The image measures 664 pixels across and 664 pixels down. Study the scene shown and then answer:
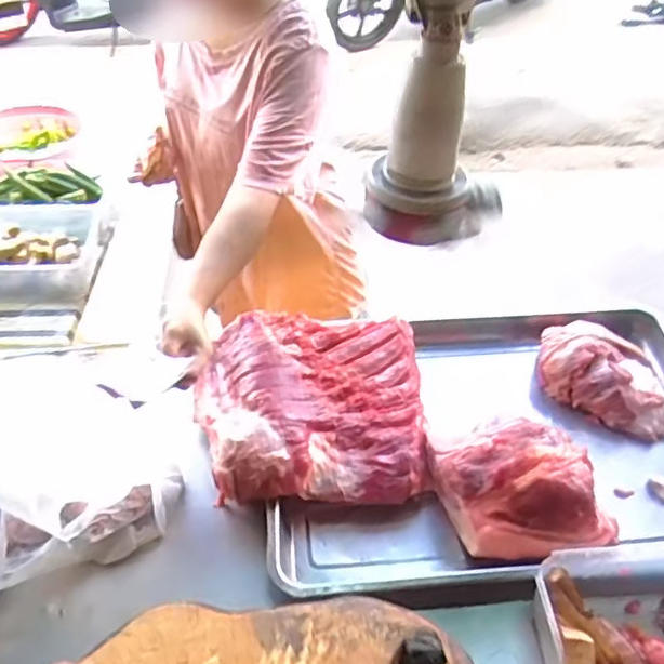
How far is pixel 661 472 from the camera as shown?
811mm

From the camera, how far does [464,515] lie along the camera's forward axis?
72.8 cm

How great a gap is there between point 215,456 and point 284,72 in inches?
19.34

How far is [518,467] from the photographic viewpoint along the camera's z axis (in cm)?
71.3

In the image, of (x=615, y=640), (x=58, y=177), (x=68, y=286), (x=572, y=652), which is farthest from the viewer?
(x=58, y=177)

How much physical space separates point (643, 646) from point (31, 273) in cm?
93.6

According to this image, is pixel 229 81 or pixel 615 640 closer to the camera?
pixel 615 640

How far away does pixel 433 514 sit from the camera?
0.803 meters

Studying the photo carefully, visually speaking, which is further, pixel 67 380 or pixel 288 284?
pixel 288 284

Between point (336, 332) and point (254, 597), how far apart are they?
1.161 feet

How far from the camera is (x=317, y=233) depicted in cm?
110.6

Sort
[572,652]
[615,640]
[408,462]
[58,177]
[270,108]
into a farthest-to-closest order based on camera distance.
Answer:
[58,177] → [270,108] → [408,462] → [615,640] → [572,652]

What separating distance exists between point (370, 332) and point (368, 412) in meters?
0.136

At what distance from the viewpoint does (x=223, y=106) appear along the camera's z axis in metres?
0.916

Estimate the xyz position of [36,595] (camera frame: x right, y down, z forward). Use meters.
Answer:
(-0.319, 0.284, 0.698)

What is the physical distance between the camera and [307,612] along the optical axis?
59.9cm

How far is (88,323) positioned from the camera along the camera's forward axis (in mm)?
1170

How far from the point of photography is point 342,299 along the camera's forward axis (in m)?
1.215

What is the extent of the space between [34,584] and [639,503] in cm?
71.0

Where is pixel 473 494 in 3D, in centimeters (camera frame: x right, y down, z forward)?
(15.8, 18.2, 72.4)

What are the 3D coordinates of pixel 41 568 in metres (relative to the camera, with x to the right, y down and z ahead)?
(-0.302, 0.245, 0.672)

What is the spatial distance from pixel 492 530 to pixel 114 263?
798 millimetres
